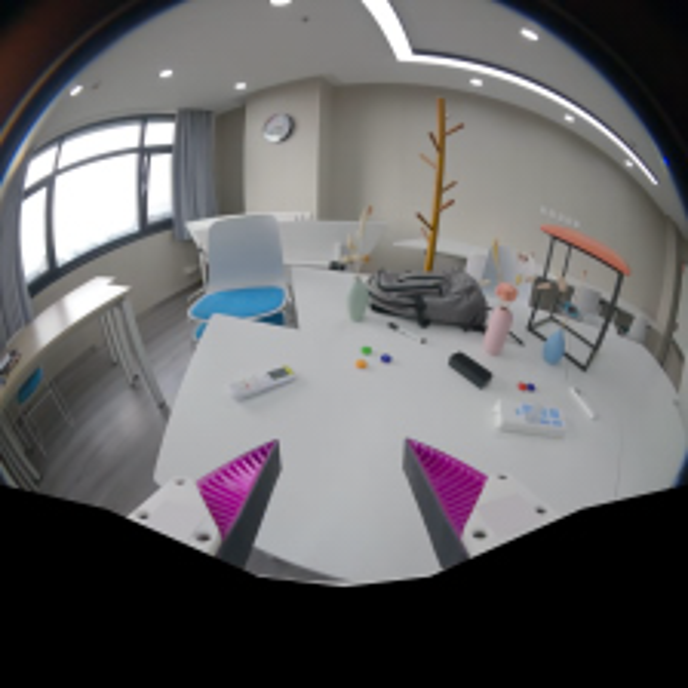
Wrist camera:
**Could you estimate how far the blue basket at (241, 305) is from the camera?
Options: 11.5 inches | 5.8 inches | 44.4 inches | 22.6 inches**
44.4 inches

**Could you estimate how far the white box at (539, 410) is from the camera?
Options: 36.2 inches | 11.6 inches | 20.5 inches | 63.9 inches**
20.5 inches

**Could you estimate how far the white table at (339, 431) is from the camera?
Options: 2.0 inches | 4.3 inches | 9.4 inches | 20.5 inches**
20.5 inches

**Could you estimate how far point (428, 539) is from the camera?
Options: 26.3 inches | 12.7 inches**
12.7 inches

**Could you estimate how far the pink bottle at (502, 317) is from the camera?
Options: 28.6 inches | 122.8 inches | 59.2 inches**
28.6 inches

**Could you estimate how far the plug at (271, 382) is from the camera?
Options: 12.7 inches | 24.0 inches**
24.0 inches

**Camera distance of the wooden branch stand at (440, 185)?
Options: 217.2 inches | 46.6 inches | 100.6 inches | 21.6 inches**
46.6 inches

